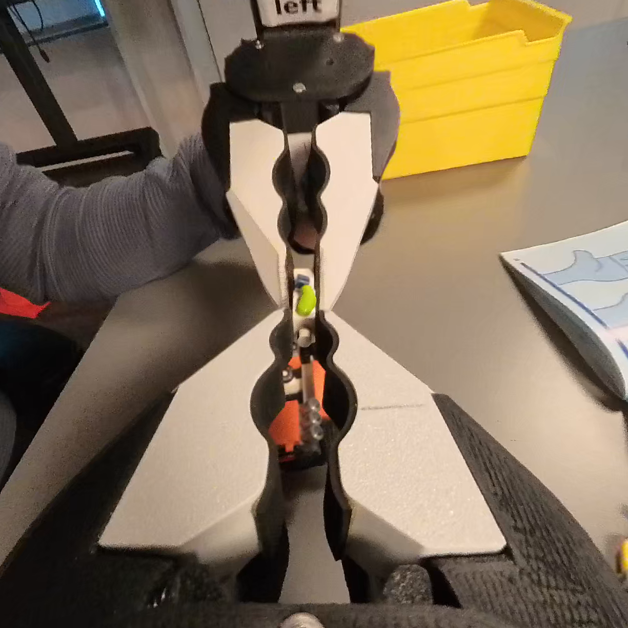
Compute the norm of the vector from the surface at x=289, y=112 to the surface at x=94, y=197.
approximately 20.5 centimetres

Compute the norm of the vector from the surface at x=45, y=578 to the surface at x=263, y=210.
approximately 14.4 centimetres

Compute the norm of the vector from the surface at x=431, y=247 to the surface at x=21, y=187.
approximately 32.3 centimetres

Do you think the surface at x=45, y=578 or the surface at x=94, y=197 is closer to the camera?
the surface at x=45, y=578

